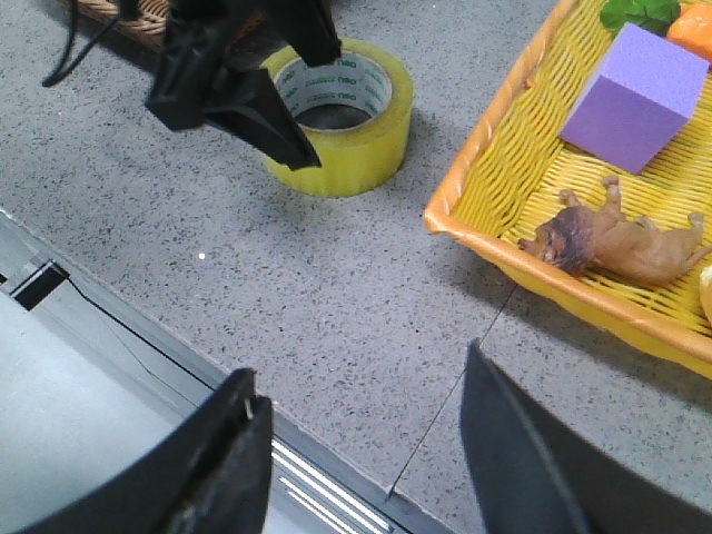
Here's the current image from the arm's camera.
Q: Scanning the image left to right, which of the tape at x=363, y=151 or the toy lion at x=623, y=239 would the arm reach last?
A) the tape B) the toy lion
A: B) the toy lion
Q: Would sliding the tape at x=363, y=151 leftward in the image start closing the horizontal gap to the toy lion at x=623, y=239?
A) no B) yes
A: A) no
